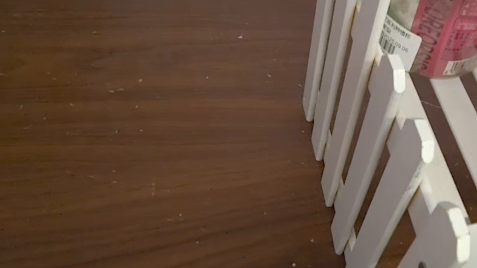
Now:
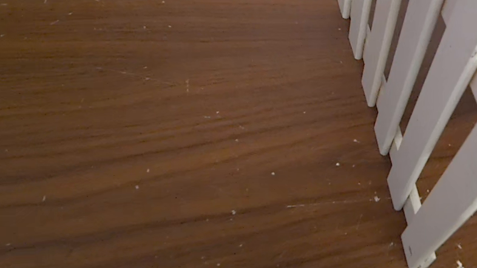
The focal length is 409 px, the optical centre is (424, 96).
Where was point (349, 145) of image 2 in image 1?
[306, 245]
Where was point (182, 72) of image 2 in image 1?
[149, 175]
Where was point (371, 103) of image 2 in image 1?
[329, 204]
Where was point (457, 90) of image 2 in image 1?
[398, 211]
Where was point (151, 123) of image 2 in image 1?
[114, 228]
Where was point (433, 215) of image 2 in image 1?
out of view
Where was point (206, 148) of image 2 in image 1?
[166, 253]
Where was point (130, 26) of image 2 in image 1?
[101, 131]
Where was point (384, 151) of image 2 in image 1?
[339, 251]
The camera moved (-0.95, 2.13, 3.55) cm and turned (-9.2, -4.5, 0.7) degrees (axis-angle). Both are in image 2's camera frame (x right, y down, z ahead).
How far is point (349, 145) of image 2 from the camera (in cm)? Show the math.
Match in image 1: (306, 245)
Lens distortion: small, but non-square pixels can throw off triangulation
Estimated depth ≈ 27.0 cm
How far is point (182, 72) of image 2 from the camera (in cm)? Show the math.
Match in image 1: (149, 175)
Lens distortion: small, but non-square pixels can throw off triangulation
Estimated depth ≈ 26.8 cm
